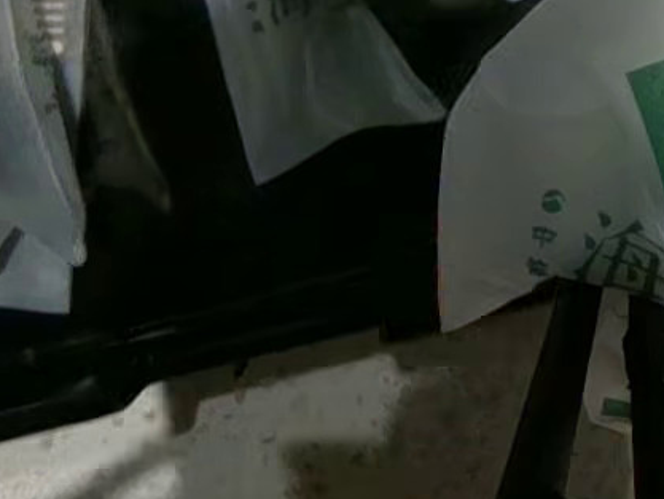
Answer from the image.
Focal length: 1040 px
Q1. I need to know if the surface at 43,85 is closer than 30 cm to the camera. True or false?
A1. True.

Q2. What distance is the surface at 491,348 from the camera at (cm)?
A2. About 22.2 cm.

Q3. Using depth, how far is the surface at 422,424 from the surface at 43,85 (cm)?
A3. Around 10.0 cm, point to point.

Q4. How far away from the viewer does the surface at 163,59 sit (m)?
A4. 0.217 m.

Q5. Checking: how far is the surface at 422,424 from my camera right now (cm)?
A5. The depth is 22.5 cm.

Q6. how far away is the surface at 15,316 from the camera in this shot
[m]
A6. I'd estimate 0.223 m.

